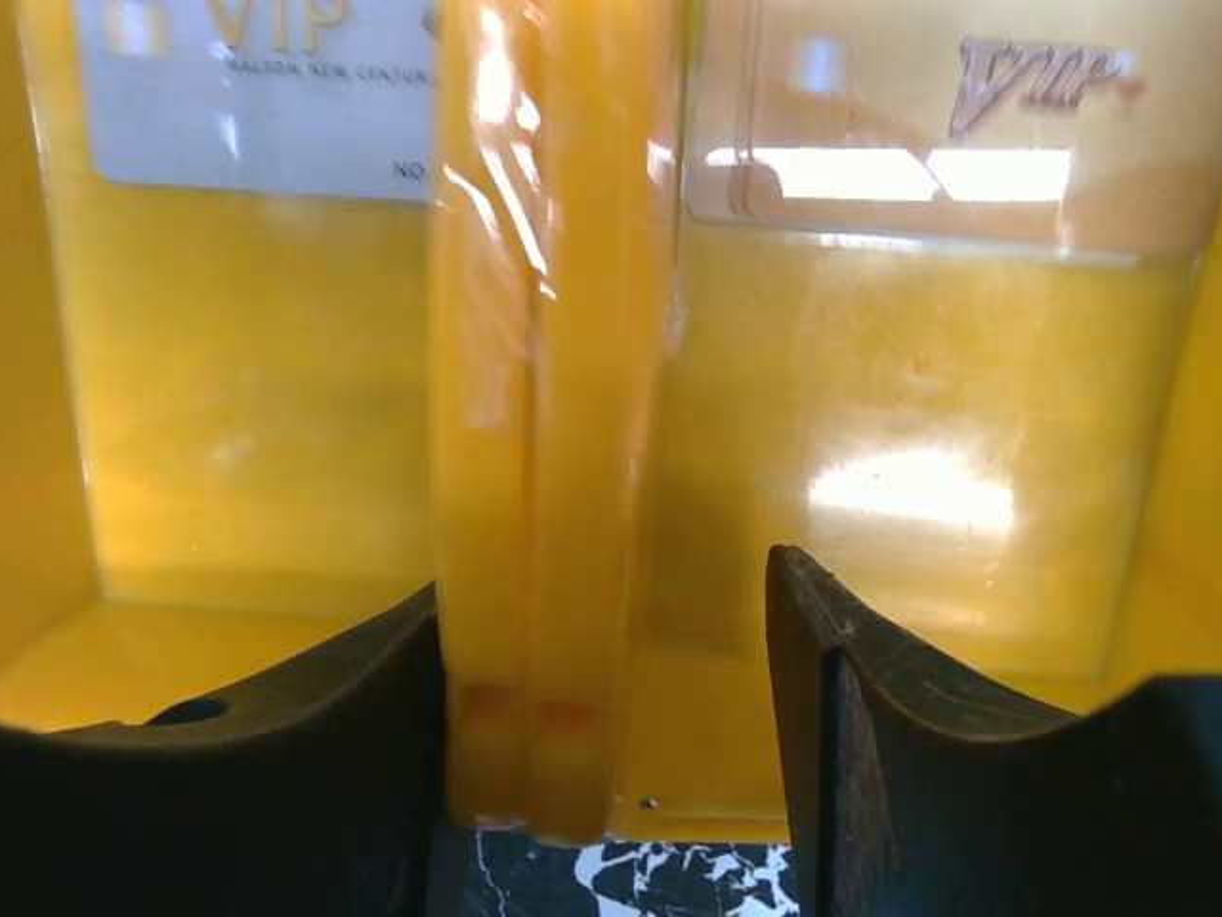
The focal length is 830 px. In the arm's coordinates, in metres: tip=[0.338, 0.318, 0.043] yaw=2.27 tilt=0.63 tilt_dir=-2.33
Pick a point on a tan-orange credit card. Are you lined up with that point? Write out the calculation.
Tan-orange credit card: at (1024, 123)
Where the gripper would land, going straight down: (635, 564)
Gap right in the image: about 0.069 m
Gap up in the image: about 0.077 m
Image right, in the arm's axes = (cos(yaw), sin(yaw)) = (cos(2.27), sin(2.27)) = (-0.644, 0.765)
Image up, in the arm's axes = (-sin(yaw), cos(yaw)) = (-0.765, -0.644)
Move = gap right * image right + gap up * image up = 0.069 * (-0.644, 0.765) + 0.077 * (-0.765, -0.644) = (-0.103, 0.003) m
Goal = tip + move = (0.338, 0.318) + (-0.103, 0.003) = (0.235, 0.321) m
Distance to move = sqrt((-0.103)^2 + 0.003^2) = 0.103 m
Lined up (within 0.02 m)? 0.103 >= 0.02, so no
